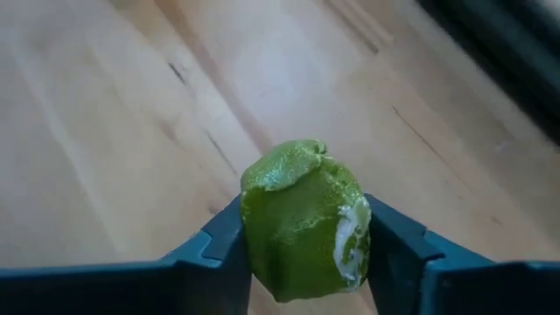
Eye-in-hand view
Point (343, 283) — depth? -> approx. 8.0 cm
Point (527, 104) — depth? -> approx. 10.8 cm
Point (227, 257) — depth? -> approx. 6.0 cm
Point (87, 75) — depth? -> approx. 15.0 cm
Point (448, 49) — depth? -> approx. 11.6 cm
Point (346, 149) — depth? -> approx. 12.1 cm
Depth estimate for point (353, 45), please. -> approx. 12.4 cm
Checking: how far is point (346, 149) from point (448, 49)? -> approx. 5.9 cm
